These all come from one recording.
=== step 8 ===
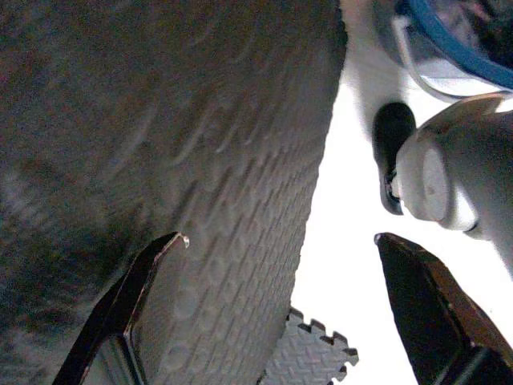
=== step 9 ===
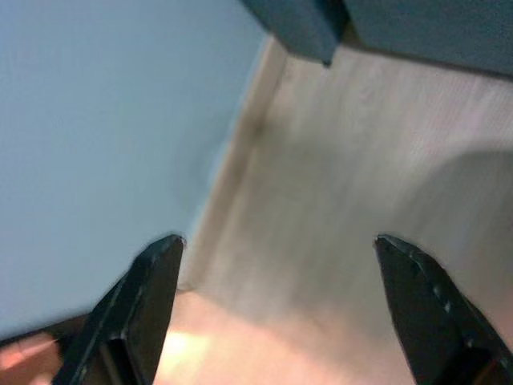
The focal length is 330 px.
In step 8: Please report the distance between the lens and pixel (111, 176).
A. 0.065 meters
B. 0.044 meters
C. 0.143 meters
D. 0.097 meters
D. 0.097 meters
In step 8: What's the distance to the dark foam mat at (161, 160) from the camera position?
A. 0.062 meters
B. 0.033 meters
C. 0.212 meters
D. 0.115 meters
D. 0.115 meters
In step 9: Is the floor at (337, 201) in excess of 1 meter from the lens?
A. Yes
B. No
B. No
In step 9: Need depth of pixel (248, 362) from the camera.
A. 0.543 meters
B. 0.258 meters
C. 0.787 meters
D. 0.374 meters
A. 0.543 meters
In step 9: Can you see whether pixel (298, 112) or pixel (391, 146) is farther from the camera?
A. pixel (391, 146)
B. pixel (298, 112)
B. pixel (298, 112)
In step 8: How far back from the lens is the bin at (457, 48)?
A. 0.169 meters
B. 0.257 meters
B. 0.257 meters
